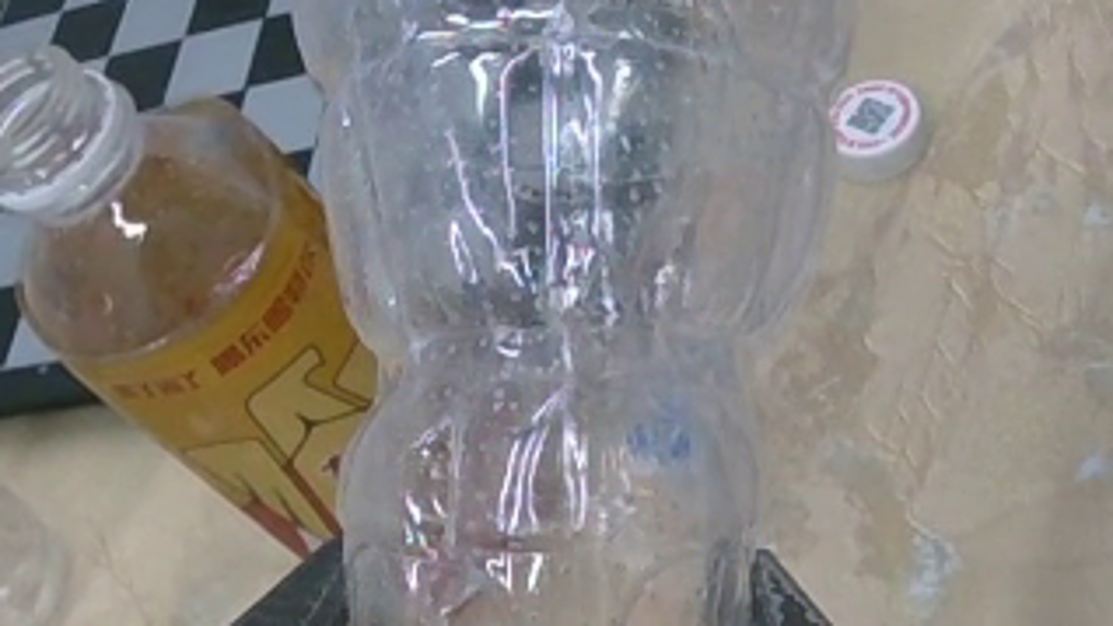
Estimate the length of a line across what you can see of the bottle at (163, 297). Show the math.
True size ≈ 5.9 cm
Edges: (82, 379), (292, 169)
Size in pixels = √((292 - 82)² + (379 - 169)²) = 297 px
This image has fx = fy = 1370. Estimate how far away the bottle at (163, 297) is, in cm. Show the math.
Distance from the camera = focal length · true size / size in pixels = 1370 · 5.9 / 297 = 27.2 cm
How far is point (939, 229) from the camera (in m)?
0.385
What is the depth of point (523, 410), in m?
0.105
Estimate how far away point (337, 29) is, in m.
0.118
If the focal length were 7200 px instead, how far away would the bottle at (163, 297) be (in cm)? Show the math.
Distance from the camera = focal length · true size / size in pixels = 7200 · 5.9 / 297 = 143.0 cm
